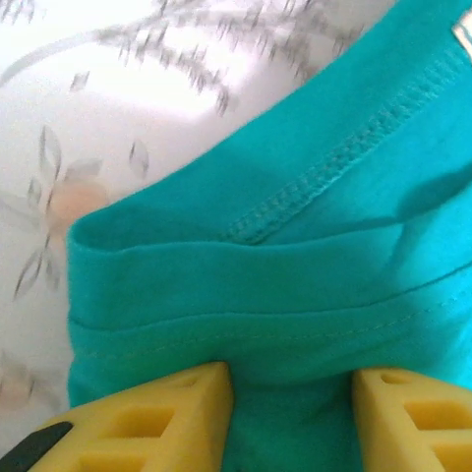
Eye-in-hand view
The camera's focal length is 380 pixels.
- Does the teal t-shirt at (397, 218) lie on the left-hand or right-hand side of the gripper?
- Right.
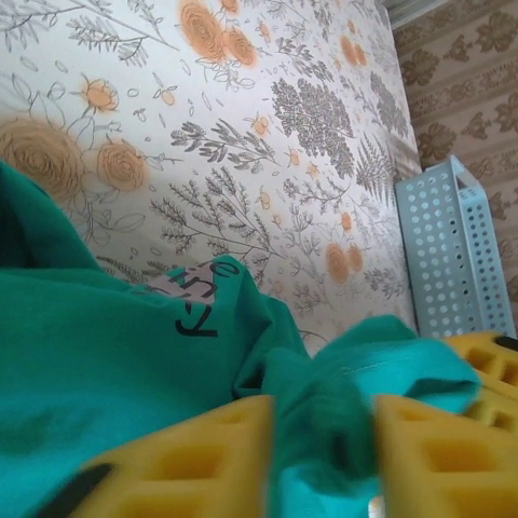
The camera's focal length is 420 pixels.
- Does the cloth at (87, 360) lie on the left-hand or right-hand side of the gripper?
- Left.
